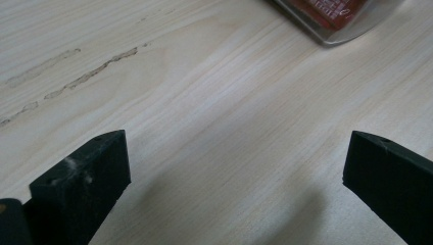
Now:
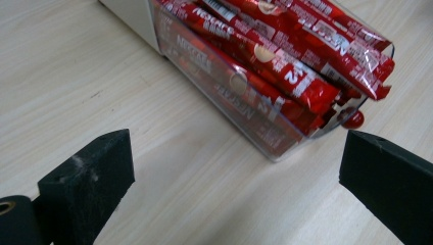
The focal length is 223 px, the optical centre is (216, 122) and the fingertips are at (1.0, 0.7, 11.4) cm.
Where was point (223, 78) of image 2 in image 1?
out of view
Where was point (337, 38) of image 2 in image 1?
out of view
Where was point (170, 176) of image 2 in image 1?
[197, 55]
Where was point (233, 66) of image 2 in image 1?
out of view
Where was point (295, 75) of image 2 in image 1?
out of view
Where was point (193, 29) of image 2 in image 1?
out of view
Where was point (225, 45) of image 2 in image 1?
out of view
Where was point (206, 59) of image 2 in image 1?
out of view
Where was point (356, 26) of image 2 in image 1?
out of view
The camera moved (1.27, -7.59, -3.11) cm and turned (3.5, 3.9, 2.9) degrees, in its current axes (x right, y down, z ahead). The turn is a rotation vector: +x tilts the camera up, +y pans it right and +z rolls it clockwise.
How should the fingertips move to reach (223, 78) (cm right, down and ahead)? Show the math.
In image 1: out of view, so can't triangulate
Depth by eye ~ 15.9 cm
Right of the camera = (x - centre x) * depth / focal length = (223 - 216) * 15.9 / 223 = 0.5 cm
Down from the camera = (y - centre y) * depth / focal length = (78 - 122) * 15.9 / 223 = -3.1 cm
Offset = (right, down, depth) - fingertips = (0.5, -3.1, 15.9) - (1.0, 0.7, 11.4) = (-0.5, -3.8, 4.5) cm
Would closing now pinch that exact spot? no
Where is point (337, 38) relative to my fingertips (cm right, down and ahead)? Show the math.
In image 1: out of view, so can't triangulate
Depth by eye ~ 16.6 cm
Right of the camera ~ 9.1 cm
Down from the camera ~ -6.4 cm
Offset = (right, down, depth) - fingertips = (9.1, -6.4, 16.6) - (1.0, 0.7, 11.4) = (8.1, -7.1, 5.2) cm
Would closing now pinch that exact spot? no
